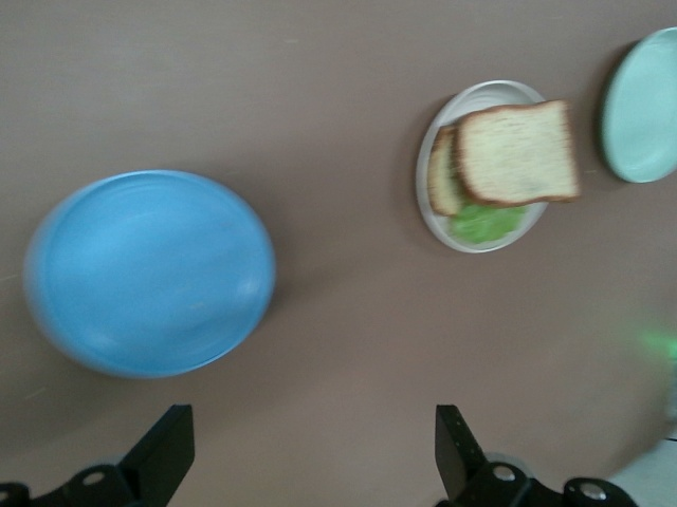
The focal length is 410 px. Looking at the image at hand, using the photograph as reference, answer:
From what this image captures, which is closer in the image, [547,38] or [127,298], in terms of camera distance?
[127,298]

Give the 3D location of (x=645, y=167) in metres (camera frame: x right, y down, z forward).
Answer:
(0.443, -0.132, 0.592)

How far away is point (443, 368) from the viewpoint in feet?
1.881

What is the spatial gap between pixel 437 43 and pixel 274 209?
0.251 metres

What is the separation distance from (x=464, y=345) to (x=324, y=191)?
0.308 meters

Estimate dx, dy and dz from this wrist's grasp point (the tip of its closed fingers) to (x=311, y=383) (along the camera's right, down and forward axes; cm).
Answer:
(-2.7, 9.2, 33.5)

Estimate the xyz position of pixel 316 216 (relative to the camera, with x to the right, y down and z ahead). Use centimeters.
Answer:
(-2.7, -4.5, 44.2)

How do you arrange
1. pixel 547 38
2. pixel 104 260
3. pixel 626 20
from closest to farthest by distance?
pixel 104 260 < pixel 547 38 < pixel 626 20

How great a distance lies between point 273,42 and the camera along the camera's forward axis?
378 millimetres

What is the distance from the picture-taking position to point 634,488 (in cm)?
82.3

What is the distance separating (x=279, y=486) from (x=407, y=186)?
0.413m

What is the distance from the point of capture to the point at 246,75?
0.377 meters

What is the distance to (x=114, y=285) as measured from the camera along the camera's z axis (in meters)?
0.379

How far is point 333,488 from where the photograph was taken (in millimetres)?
562

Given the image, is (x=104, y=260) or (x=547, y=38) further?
(x=547, y=38)

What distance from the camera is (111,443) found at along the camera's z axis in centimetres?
42.8

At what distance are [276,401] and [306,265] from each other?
0.172 metres

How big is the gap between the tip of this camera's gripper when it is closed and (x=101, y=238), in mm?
296

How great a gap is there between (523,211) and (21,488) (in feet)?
1.742

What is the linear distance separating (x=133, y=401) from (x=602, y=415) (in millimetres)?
792

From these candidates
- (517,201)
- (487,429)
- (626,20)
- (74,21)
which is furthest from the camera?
(487,429)

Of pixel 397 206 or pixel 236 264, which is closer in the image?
pixel 236 264

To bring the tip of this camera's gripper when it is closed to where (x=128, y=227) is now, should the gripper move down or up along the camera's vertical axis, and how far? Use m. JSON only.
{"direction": "up", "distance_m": 0.090}

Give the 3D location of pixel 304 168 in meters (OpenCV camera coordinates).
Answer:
(-0.039, -0.092, 0.422)

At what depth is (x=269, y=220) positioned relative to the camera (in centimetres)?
42.4

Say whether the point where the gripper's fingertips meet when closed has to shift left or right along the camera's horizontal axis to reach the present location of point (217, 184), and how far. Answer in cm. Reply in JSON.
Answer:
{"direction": "left", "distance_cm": 10.4}

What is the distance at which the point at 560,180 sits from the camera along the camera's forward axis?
0.452m
